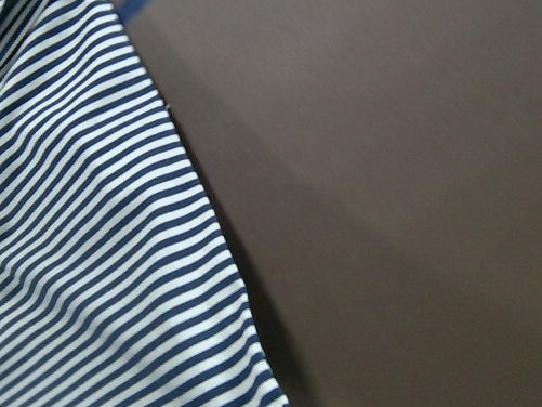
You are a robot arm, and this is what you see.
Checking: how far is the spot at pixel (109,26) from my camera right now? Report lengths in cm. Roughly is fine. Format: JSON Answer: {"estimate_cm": 23}
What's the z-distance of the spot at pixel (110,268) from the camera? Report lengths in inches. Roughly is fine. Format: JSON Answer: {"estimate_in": 9}
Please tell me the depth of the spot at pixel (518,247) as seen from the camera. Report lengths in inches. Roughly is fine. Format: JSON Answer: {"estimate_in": 8}
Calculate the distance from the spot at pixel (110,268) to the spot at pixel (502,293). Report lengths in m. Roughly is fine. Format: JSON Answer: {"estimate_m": 0.17}
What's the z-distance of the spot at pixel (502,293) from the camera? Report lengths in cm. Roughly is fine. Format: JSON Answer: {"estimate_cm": 20}
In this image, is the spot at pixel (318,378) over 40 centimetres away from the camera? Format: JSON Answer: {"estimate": false}
